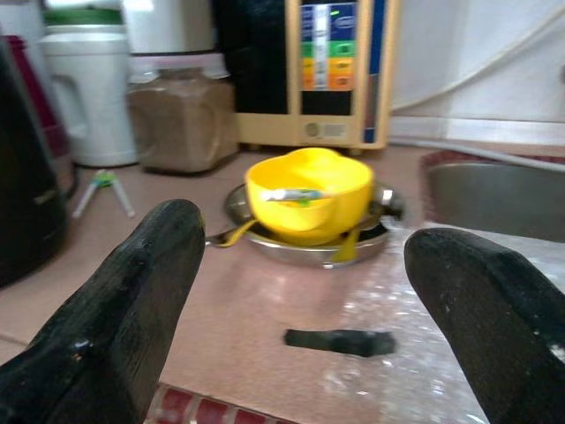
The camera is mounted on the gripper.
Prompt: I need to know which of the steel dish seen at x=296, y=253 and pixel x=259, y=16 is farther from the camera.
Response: Pixel x=259, y=16

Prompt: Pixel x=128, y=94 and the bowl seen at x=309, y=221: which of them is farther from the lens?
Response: Pixel x=128, y=94

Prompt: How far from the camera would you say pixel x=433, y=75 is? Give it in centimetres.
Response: 57.5 centimeters

